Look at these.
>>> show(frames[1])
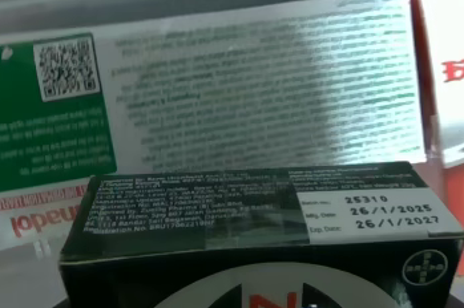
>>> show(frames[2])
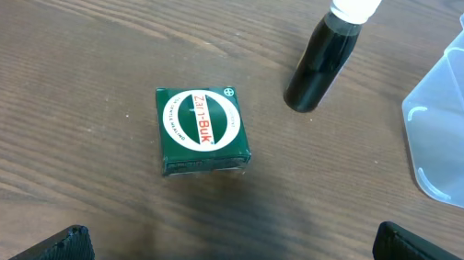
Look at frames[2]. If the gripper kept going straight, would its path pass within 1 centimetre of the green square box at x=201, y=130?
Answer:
no
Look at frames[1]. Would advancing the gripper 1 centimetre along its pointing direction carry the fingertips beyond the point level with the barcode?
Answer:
no
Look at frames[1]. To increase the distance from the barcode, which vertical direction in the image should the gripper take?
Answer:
down
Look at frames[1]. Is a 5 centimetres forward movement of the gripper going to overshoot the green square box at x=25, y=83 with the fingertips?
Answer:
yes
